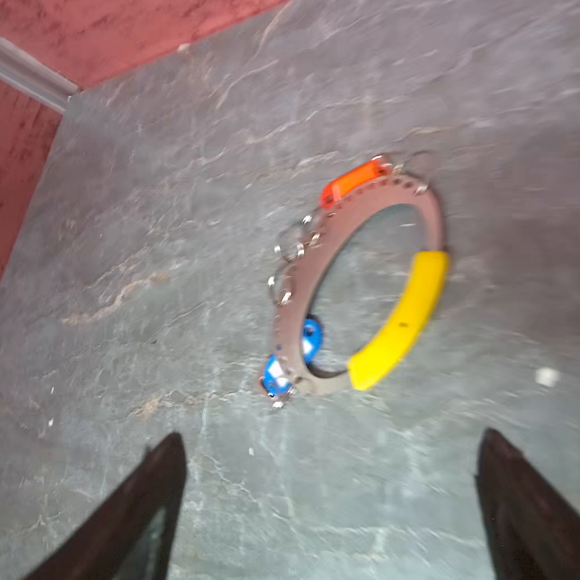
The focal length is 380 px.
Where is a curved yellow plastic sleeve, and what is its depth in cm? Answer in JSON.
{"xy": [407, 315], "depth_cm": 20.0}
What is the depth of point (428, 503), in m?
0.175
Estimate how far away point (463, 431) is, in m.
0.176
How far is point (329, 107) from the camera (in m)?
0.285
